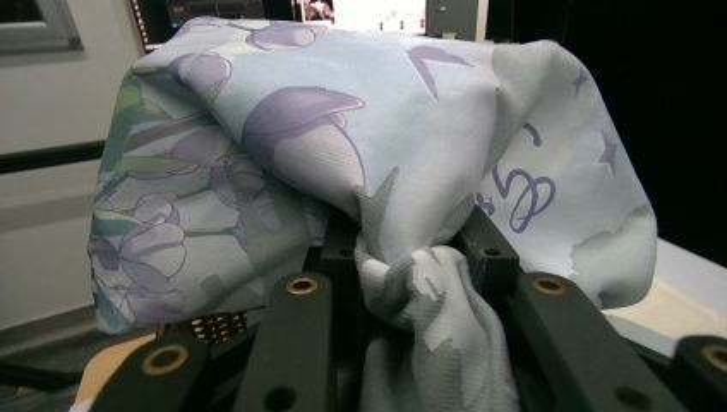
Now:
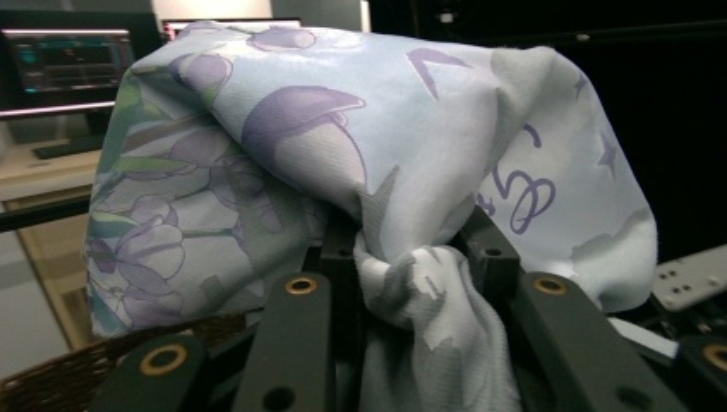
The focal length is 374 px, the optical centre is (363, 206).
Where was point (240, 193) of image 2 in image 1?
moved
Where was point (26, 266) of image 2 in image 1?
hidden
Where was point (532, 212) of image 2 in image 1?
moved
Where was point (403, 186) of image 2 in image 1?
moved
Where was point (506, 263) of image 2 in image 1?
on the gripper
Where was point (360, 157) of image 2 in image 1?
moved
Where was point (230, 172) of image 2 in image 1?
moved
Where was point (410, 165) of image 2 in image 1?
moved
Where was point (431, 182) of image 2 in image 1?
moved
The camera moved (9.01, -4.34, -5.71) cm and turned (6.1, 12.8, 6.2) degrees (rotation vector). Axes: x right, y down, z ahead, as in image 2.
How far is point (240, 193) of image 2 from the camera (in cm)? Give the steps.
In image 1: it moved, so can't triangulate
Depth ≈ 11.1 cm
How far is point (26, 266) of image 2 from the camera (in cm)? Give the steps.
In image 1: hidden, so can't triangulate
Depth ≈ 116.9 cm
